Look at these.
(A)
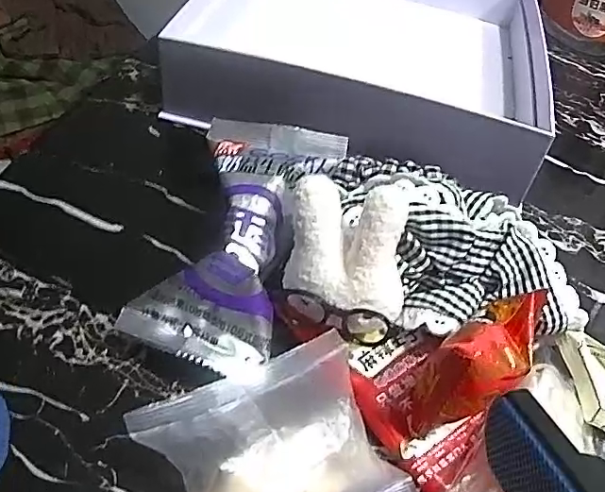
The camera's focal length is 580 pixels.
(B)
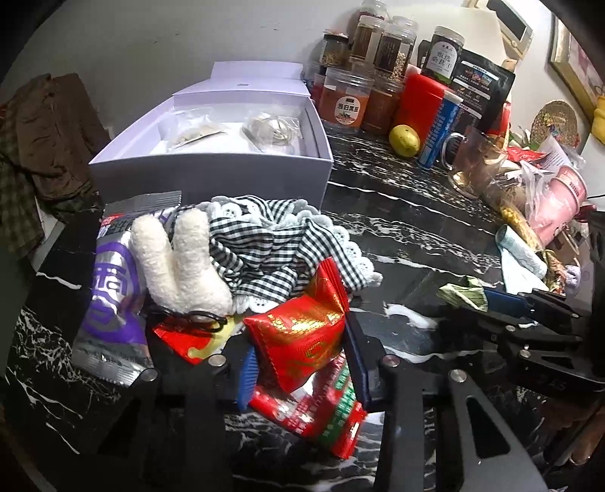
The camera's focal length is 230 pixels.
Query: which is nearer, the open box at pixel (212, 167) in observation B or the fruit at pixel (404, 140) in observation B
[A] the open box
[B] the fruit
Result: A
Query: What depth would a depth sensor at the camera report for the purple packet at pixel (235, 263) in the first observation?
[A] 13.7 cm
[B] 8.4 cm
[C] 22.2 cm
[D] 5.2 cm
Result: C
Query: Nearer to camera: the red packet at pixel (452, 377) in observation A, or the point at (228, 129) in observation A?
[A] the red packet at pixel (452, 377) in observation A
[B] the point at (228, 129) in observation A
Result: A
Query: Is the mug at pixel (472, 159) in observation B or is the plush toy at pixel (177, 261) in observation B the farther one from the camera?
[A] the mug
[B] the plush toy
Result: A
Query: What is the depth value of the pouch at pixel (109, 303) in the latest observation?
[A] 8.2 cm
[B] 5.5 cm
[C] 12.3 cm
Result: A
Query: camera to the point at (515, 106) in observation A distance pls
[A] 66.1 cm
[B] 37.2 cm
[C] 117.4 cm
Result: B
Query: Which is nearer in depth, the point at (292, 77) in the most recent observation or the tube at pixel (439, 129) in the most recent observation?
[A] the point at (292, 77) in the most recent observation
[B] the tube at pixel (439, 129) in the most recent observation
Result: B
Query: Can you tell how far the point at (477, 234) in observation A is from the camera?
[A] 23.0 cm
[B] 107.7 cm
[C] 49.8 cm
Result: A
